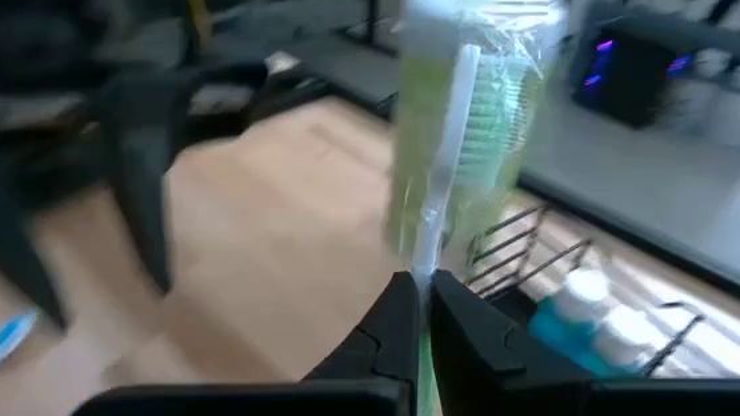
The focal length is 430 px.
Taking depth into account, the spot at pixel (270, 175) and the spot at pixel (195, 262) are 13.8 centimeters apart.
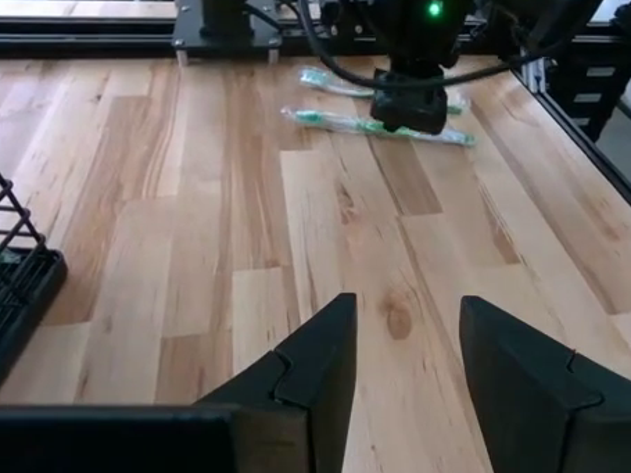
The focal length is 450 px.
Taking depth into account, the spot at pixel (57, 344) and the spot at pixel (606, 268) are 39.4 centimeters apart.
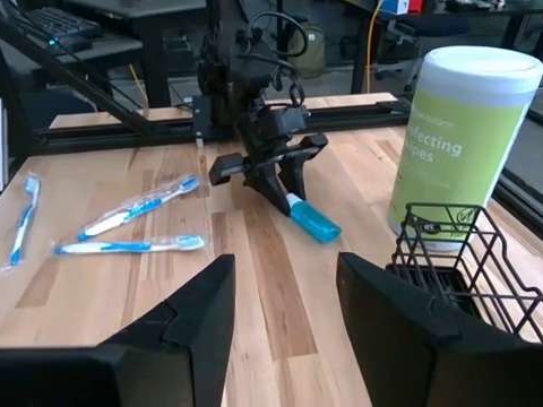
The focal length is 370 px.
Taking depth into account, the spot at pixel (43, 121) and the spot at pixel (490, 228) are 82.0 centimeters apart.
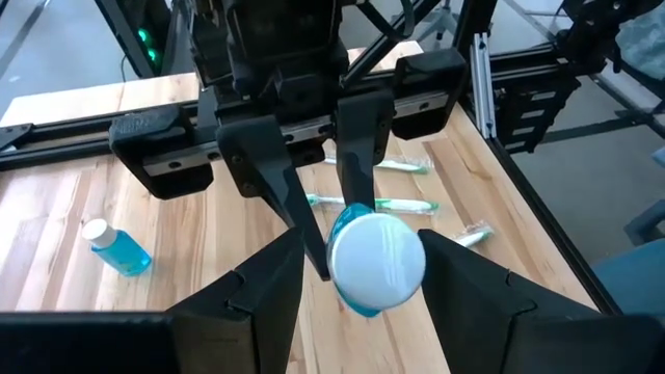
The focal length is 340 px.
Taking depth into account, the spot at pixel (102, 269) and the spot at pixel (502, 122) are 69.0 centimeters apart.
